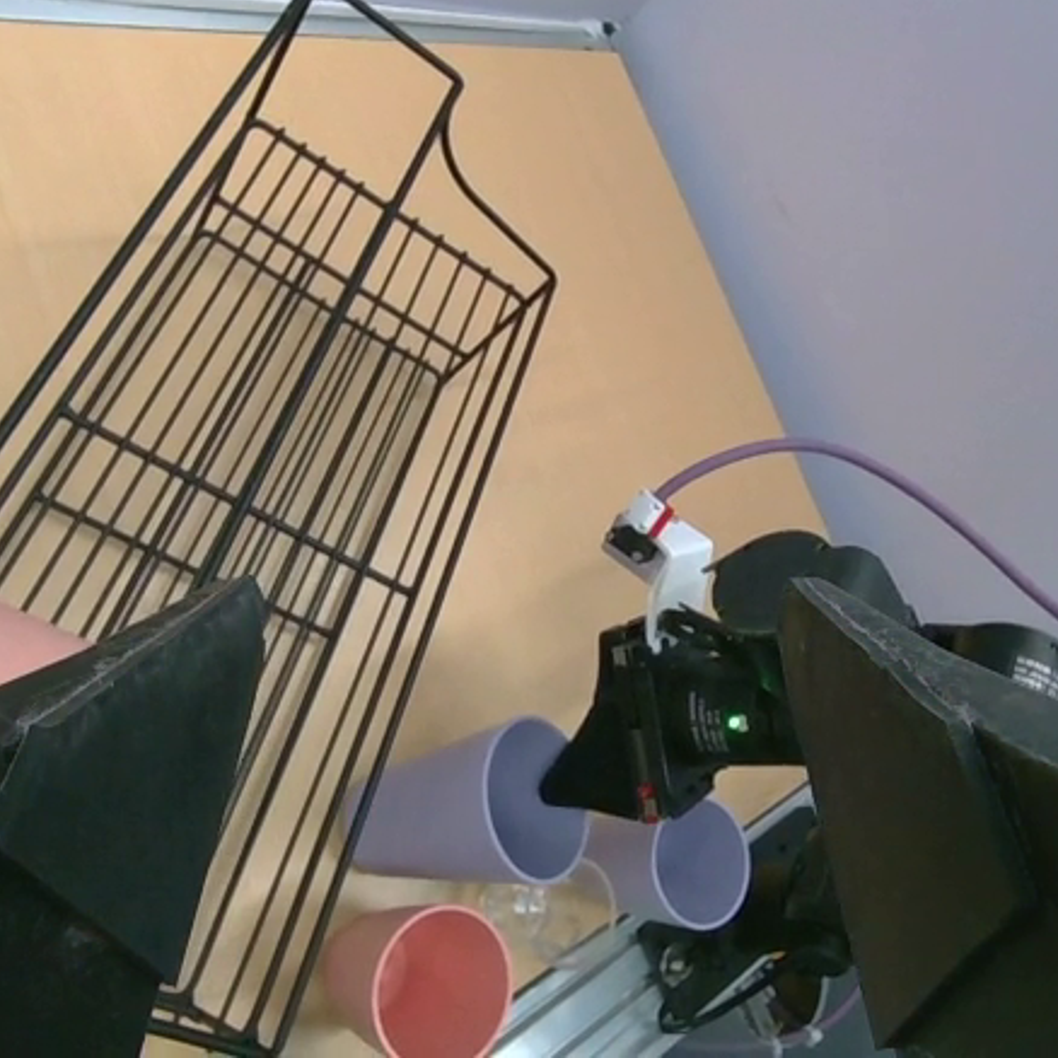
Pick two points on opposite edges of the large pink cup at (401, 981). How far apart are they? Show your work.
Actual span ≈ 10.2 cm
Edges: (324, 981), (510, 981)
Span in pixels = 510 - 324 = 186 px
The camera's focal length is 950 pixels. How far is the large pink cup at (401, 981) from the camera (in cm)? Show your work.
Distance from the camera = focal length · actual span / span in pixels = 950 · 10.2 / 186 = 52.1 cm
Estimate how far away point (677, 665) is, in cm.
47.3
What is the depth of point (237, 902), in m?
0.528
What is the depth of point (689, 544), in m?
0.492
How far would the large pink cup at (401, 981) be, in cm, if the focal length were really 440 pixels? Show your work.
Distance from the camera = focal length · actual span / span in pixels = 440 · 10.2 / 186 = 24.1 cm
